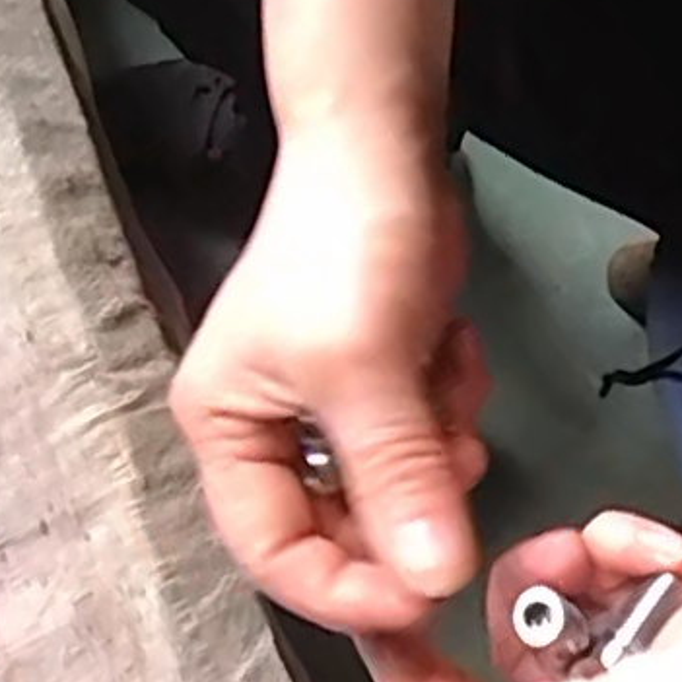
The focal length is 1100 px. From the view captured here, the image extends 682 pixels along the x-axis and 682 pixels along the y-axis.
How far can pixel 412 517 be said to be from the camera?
0.772ft

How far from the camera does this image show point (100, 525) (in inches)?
14.97

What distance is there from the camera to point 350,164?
24.9 cm

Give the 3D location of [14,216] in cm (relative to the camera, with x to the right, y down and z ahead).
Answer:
(-11.9, -4.7, 40.4)

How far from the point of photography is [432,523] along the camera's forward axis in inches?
9.25

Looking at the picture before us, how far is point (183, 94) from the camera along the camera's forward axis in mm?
676

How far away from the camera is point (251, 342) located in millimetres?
253

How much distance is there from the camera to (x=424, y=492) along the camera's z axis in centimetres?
23.6

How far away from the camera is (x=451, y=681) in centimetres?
27.7

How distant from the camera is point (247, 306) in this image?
260mm

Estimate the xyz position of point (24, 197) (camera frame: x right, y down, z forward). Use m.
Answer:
(-0.117, -0.054, 0.407)
